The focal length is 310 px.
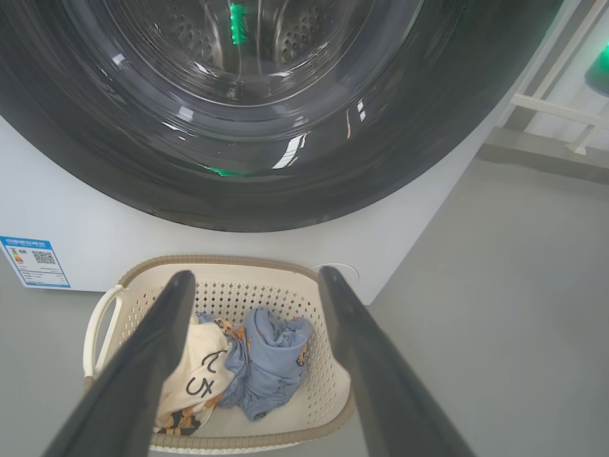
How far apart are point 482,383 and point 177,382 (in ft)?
1.593

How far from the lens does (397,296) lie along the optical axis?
636 millimetres

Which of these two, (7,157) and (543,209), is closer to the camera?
(7,157)

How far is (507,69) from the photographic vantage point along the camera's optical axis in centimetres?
26.3

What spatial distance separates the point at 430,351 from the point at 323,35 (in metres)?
0.515

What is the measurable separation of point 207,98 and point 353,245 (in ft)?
0.901

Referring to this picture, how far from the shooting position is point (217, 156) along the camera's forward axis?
0.300 metres

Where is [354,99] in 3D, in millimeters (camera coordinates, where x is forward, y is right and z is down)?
(311, 50, -126)

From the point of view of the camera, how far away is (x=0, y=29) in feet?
0.629

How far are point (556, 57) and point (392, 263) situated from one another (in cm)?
115.3

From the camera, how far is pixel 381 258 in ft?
1.597

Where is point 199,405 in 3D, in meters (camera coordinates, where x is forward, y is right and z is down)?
(0.340, -0.117, 0.199)

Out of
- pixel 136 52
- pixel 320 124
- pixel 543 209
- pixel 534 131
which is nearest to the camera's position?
pixel 136 52

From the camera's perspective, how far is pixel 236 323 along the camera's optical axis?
0.482 meters

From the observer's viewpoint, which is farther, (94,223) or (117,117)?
(94,223)

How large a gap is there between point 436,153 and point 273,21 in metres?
0.199

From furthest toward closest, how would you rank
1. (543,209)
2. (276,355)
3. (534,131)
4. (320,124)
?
(534,131)
(543,209)
(276,355)
(320,124)

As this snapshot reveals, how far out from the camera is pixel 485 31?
25.5 cm

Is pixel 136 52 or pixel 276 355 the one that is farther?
pixel 276 355

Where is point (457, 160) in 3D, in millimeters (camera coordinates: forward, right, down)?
(379, 176, -78)

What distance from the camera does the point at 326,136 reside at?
1.043 ft

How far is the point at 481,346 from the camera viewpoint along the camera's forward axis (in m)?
0.600

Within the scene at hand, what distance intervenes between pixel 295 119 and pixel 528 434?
577 millimetres
